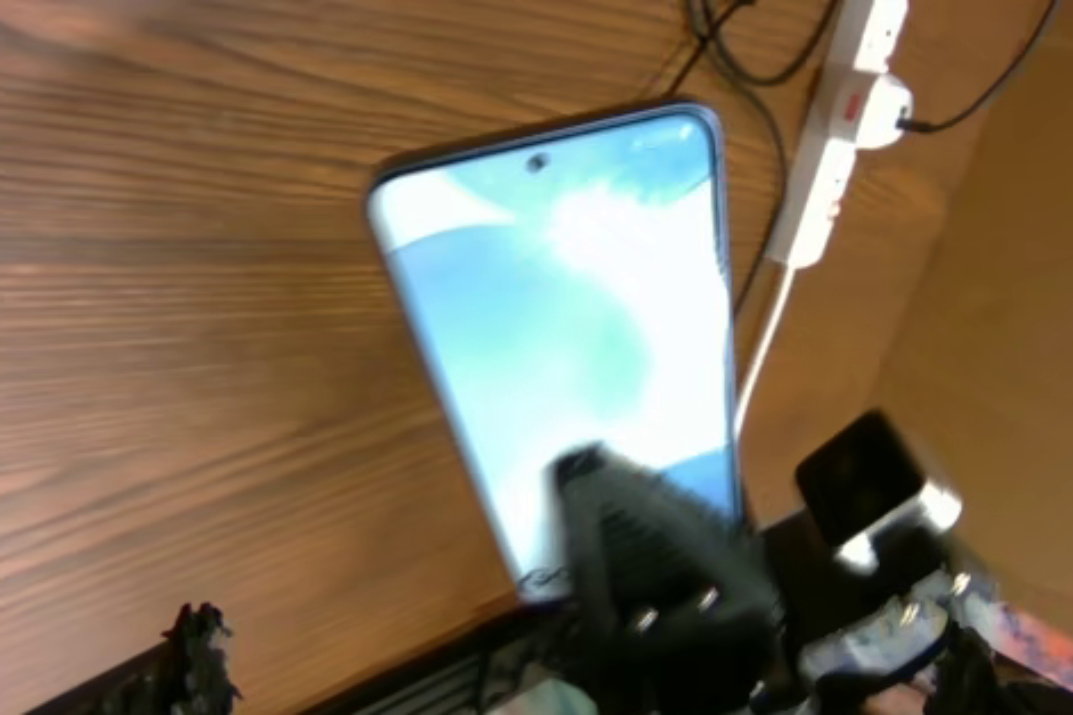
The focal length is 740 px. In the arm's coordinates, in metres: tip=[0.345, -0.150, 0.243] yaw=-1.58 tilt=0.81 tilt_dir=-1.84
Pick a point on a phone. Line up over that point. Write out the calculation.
Phone: pixel (550, 226)
Going straight down, the gripper lands at: (32, 179)
Gap right in the picture ≈ 0.062 m
Gap up in the picture ≈ 0.021 m (measured in the arm's xy plane; from this camera angle, the point appears below the landing spot)
Picture right, in the arm's axes = (cos(yaw), sin(yaw)) = (cos(-1.58), sin(-1.58)) = (-0.009, -1.000)
Picture up, in the arm's axes = (-sin(yaw), cos(yaw)) = (1.000, -0.009)
Move = gap right × picture right + gap up × picture up = 0.062 × (-0.009, -1.000) + 0.021 × (1.000, -0.009) = (0.020, -0.062) m
Goal = tip + move = (0.345, -0.150) + (0.020, -0.062) = (0.365, -0.212) m
Length of the move = √(0.020² + (-0.062)²) = 0.065 m
Lined up to begin with (within 0.02 m)? 0.065 ≥ 0.02, so no
